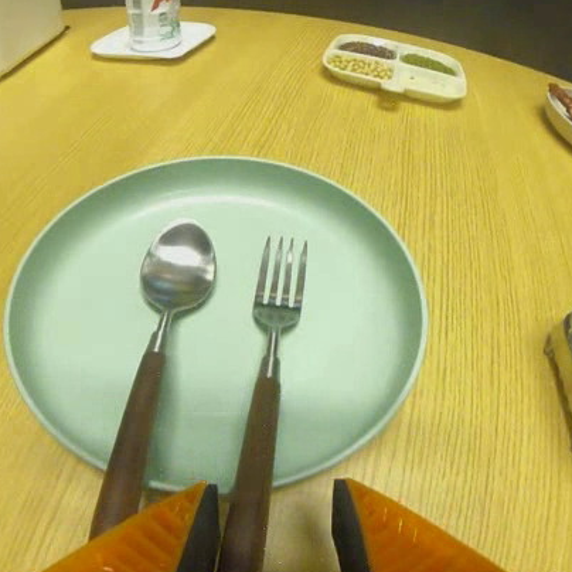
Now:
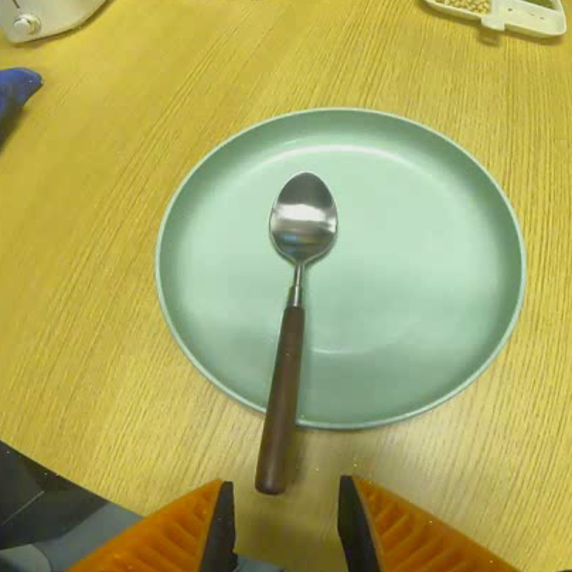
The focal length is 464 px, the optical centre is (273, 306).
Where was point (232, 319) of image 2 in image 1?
[88, 370]
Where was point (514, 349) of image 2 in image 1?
[421, 401]
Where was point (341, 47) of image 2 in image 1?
[239, 110]
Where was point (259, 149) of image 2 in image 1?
[141, 196]
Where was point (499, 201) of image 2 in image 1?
[394, 247]
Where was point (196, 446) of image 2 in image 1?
[41, 511]
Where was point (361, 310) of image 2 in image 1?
[241, 363]
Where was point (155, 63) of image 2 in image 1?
[54, 117]
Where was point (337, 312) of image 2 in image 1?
[212, 365]
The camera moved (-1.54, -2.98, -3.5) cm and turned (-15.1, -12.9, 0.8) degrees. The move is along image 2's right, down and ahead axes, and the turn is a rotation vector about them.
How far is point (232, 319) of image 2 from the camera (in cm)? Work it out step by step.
Same point in image 1: (88, 370)
Lens distortion: too large to triangulate
Estimated depth ≈ 25.6 cm
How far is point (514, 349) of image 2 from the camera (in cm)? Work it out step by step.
Same point in image 1: (421, 401)
Lens distortion: too large to triangulate
Estimated depth ≈ 23.0 cm
